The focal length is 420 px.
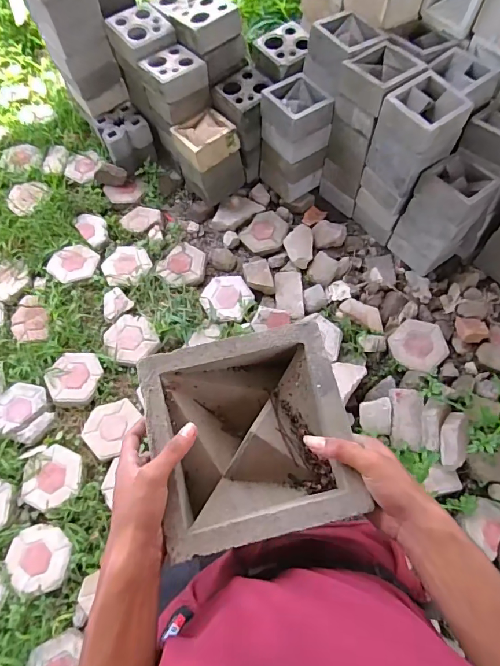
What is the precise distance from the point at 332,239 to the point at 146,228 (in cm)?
82.1

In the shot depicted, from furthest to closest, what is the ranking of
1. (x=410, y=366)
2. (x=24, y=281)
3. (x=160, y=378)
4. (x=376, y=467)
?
(x=24, y=281), (x=410, y=366), (x=160, y=378), (x=376, y=467)

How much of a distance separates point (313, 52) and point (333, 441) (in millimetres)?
1597

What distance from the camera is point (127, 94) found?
1934mm

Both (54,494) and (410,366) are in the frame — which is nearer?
(54,494)

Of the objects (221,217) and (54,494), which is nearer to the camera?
(54,494)

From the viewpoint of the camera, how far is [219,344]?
0.46 meters

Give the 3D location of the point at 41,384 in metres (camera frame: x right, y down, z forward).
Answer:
(-0.773, 0.190, 1.573)

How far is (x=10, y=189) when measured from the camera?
1971 millimetres

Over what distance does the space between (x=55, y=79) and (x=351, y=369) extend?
2.22 m

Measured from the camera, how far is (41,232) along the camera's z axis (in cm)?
187.0

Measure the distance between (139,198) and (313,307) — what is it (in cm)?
99.0

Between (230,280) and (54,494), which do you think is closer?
(54,494)

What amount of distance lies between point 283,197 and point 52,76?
1.56 m

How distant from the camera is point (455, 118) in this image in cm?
132.1

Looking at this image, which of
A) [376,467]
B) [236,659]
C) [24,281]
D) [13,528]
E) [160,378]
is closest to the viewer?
[236,659]

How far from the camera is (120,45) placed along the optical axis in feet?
5.57

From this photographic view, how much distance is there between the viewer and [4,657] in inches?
47.47

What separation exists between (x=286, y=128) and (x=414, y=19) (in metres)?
0.58

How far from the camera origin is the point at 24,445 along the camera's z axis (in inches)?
58.29

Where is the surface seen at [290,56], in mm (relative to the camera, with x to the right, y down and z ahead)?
(156, -1055, 1616)

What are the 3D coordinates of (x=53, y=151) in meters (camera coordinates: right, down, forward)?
(-0.971, -0.899, 2.091)

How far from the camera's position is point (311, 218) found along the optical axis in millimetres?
1873
